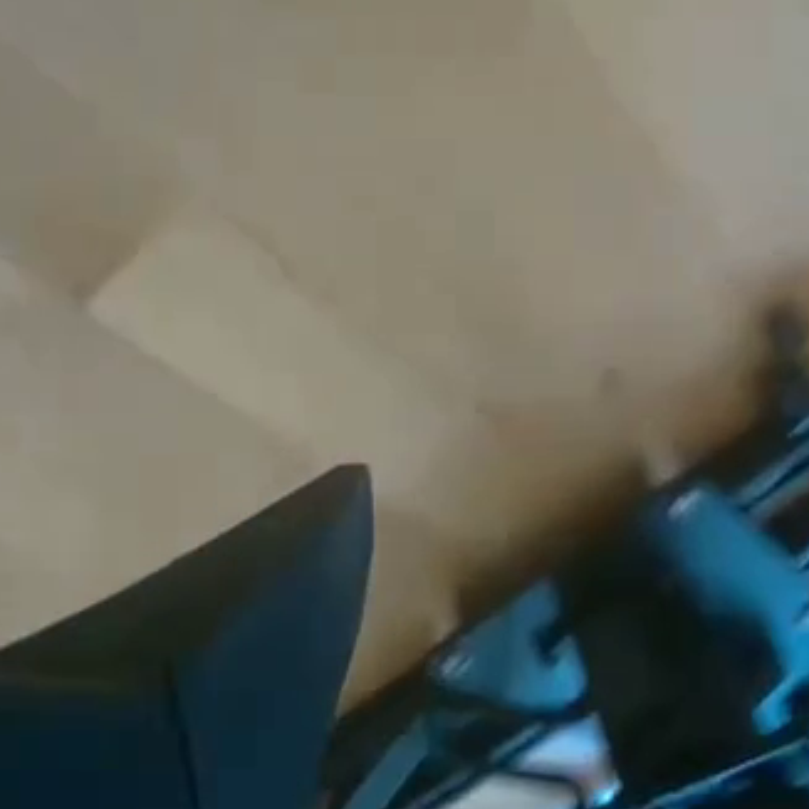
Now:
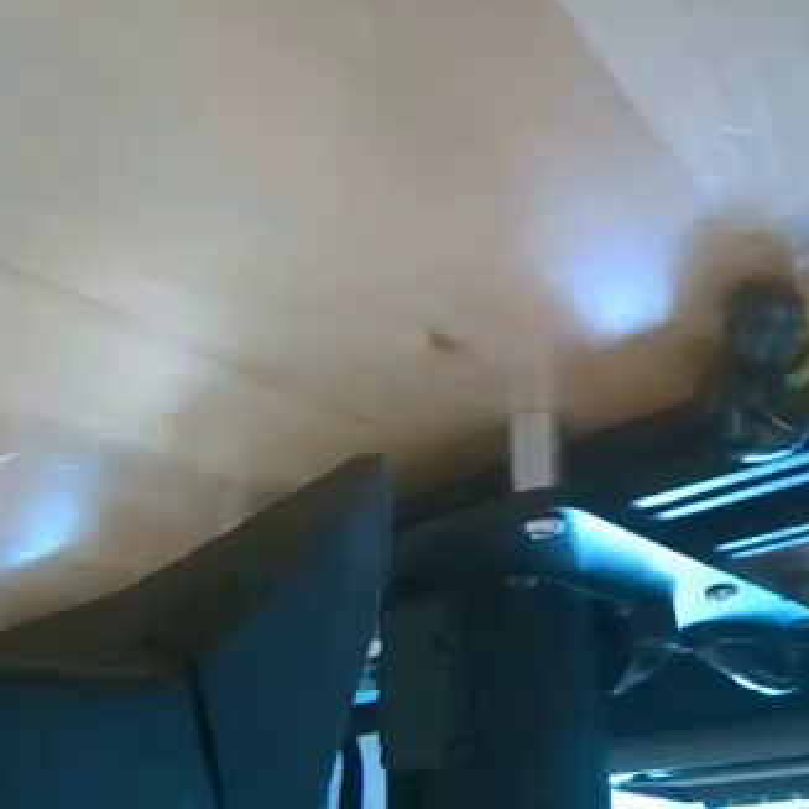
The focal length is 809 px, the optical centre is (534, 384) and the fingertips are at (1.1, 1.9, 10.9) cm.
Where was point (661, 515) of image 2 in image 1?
[753, 510]
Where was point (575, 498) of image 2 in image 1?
[697, 483]
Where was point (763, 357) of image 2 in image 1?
[796, 356]
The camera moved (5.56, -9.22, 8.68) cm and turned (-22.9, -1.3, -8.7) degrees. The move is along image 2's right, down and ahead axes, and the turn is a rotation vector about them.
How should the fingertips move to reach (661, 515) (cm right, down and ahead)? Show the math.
In image 1: (753, 510)
Lens distortion: small
With the camera's turn undone = (753, 510) rotated by (22.9, 1.3, 8.7) degrees = (778, 217)
Disparity in y = 217 − 515 = -298 px
Pixels from centre = 217 − 384 = -167 px
Depth = (focal length × move down − pixels from centre × move ahead) ÷ disparity = (809 × (-9.22) − (-167) × 8.68) ÷ (-298) = (-7458.98 − (-1449.56)) ÷ (-298) = -6009.42 ÷ (-298) = 20.2 cm
Right of the camera = (x − centre x) × depth ÷ focal length = (661 − 534) × 20.2 ÷ 809 = 3.2 cm
Down from the camera = (y − centre y) × depth ÷ focal length = (515 − 384) × 20.2 ÷ 809 = 3.3 cm
Offset = (right, down, depth) − fingertips = (3.2, 3.3, 20.2) − (1.1, 1.9, 10.9) = (2.1, 1.4, 9.3) cm
Would closing now pinch that exact spot? no
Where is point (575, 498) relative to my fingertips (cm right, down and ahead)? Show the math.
In image 1: (697, 483)
Lens distortion: small
With the camera's turn undone = (697, 483) rotated by (22.9, 1.3, 8.7) degrees = (729, 181)
Disparity in y = 181 − 498 = -317 px
Pixels from centre = 181 − 384 = -203 px
Depth = (focal length × move down − pixels from centre × move ahead) ÷ disparity = (809 × (-9.22) − (-203) × 8.68) ÷ (-317) = (-7458.98 − (-1762.04)) ÷ (-317) = -5696.94 ÷ (-317) = 18.0 cm
Right of the camera = (x − centre x) × depth ÷ focal length = (575 − 534) × 18.0 ÷ 809 = 0.9 cm
Down from the camera = (y − centre y) × depth ÷ focal length = (498 − 384) × 18.0 ÷ 809 = 2.5 cm
Offset = (right, down, depth) − fingertips = (0.9, 2.5, 18.0) − (1.1, 1.9, 10.9) = (-0.2, 0.6, 7.1) cm
Would closing now pinch that exact spot? no
